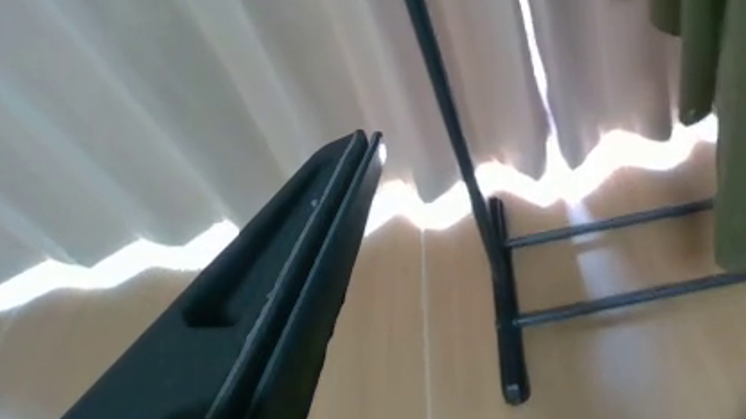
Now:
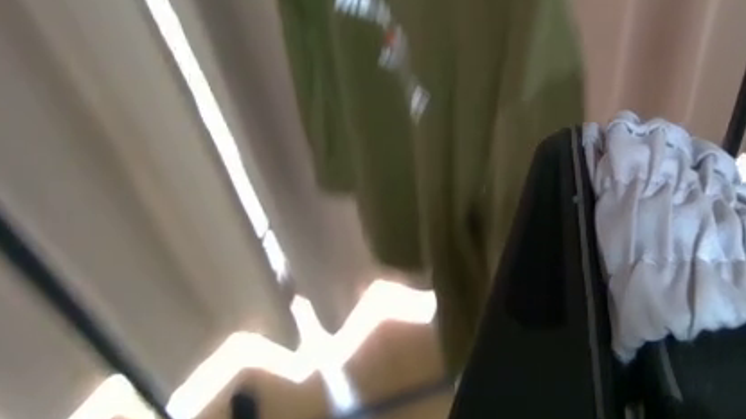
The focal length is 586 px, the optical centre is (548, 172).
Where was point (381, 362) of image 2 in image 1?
[618, 197]
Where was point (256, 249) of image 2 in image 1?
[525, 50]
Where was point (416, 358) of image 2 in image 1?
[649, 196]
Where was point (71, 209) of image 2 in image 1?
out of view
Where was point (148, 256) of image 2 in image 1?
[438, 51]
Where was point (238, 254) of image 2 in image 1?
[510, 52]
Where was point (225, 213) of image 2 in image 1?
[506, 3]
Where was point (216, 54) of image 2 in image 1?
out of view
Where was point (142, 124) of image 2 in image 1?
out of view
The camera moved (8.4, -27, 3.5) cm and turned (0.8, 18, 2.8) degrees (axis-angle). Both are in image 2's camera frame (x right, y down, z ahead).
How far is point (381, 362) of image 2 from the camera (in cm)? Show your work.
Same point in image 1: (618, 197)
Lens distortion: small
With the camera's turn undone = (618, 197) rotated by (-0.8, -18, -2.8) degrees = (434, 207)
Shift in y = 207 - 362 = -155 px
Pixels from centre = 207 - 172 = 35 px
Depth = (focal length * move down - pixels from centre * move ahead) / shift = (586 * (-27) - 35 * 3.5) / (-155) = (-15822 - 122.5) / (-155) = -15944.5 / (-155) = 102.9 cm
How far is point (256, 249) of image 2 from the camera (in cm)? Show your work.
Same point in image 1: (525, 50)
Lens distortion: small
With the camera's turn undone = (525, 50) rotated by (-0.8, -18, -2.8) degrees = (326, 57)
Shift in y = 57 - 249 = -192 px
Pixels from centre = 57 - 172 = -115 px
Depth = (focal length * move down - pixels from centre * move ahead) / shift = (586 * (-27) - (-115) * 3.5) / (-192) = (-15822 - (-402.5)) / (-192) = -15419.5 / (-192) = 80.3 cm
